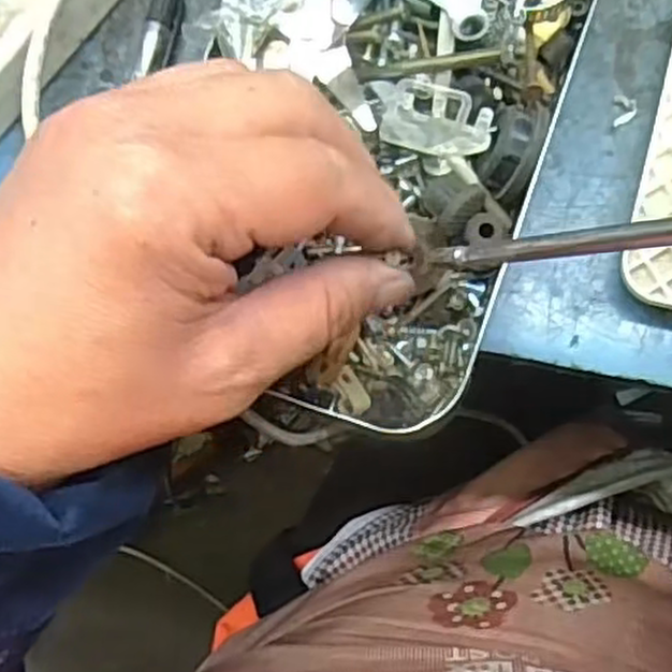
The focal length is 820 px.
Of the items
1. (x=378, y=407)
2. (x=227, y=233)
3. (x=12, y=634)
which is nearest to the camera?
(x=227, y=233)

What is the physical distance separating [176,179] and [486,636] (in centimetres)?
20.8

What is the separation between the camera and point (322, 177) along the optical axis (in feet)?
0.664

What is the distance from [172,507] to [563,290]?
0.898 metres

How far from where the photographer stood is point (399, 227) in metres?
0.230

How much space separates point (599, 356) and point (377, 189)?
134 millimetres

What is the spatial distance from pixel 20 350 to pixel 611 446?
37.6 cm

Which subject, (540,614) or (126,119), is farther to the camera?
(540,614)

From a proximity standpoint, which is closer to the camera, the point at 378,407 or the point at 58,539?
the point at 58,539

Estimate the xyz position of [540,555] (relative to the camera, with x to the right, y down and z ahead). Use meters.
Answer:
(0.086, 0.092, 0.335)

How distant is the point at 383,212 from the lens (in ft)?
0.729

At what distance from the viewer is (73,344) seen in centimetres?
19.1

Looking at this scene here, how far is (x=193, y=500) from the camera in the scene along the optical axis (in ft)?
3.724

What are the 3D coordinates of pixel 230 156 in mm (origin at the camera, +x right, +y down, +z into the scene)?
(-24, -41, 192)

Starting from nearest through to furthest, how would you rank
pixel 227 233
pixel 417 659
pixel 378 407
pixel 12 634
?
pixel 227 233 → pixel 12 634 → pixel 417 659 → pixel 378 407

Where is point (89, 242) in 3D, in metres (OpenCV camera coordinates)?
(-0.054, -0.020, 0.184)

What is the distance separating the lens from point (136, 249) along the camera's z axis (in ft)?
0.597

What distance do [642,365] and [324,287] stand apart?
14.4 centimetres

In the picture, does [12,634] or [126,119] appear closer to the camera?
[126,119]

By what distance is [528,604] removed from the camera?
1.015 feet

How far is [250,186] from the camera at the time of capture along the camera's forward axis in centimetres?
19.2

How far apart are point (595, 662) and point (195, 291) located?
0.206 m

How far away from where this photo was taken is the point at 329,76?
286 millimetres
